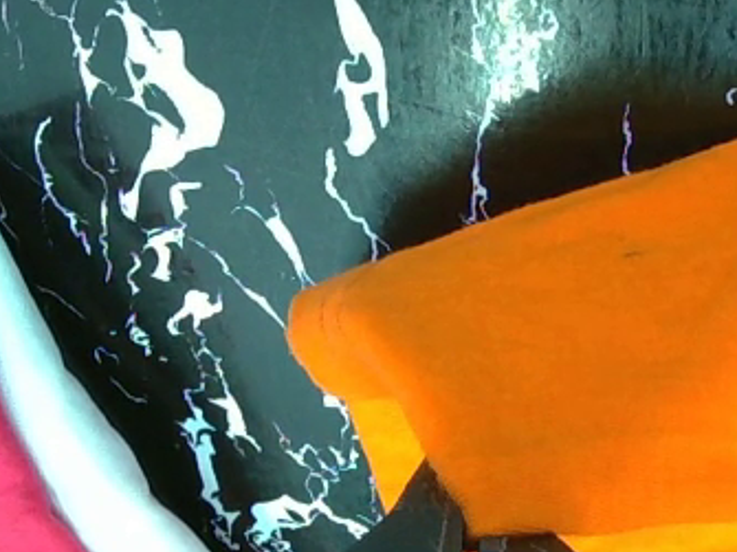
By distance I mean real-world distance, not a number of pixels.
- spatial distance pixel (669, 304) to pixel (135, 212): 16.8 centimetres
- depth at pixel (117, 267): 26.8 centimetres
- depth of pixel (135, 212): 25.7 centimetres
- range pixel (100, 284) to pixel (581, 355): 18.2 centimetres
